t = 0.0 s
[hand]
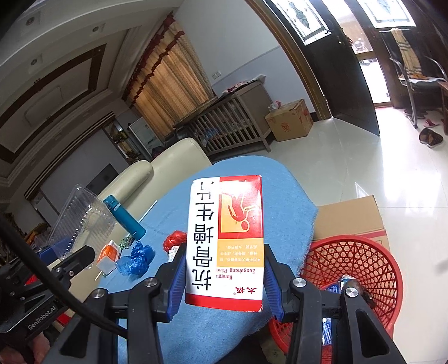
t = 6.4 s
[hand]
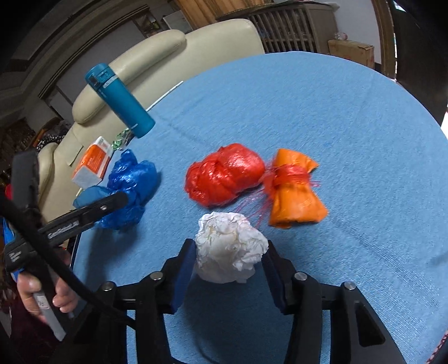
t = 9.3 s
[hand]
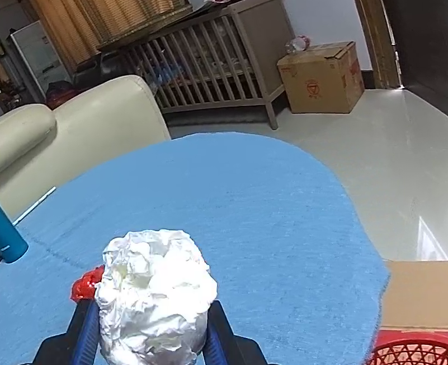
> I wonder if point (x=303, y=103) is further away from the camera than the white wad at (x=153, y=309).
yes
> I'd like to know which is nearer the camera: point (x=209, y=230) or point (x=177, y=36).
point (x=209, y=230)
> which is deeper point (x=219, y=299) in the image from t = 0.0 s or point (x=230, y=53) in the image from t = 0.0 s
point (x=230, y=53) in the image from t = 0.0 s
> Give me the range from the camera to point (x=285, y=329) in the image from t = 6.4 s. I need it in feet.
0.3 ft
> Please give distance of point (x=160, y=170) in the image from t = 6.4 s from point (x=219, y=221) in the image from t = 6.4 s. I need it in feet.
0.6 ft
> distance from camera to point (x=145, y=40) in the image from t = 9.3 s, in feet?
8.1 ft
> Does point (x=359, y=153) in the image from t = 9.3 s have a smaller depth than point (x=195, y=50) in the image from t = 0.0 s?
yes
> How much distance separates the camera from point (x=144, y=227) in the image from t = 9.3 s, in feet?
1.9 ft
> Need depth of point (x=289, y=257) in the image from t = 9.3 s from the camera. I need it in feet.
1.3 ft
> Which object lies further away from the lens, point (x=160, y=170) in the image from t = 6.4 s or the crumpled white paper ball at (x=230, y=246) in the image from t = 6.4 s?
point (x=160, y=170) in the image from t = 6.4 s
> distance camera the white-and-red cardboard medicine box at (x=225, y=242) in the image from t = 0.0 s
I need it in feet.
0.3 ft
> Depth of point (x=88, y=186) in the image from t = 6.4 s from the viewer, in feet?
1.2 ft
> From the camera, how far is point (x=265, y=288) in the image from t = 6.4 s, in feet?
0.4 ft
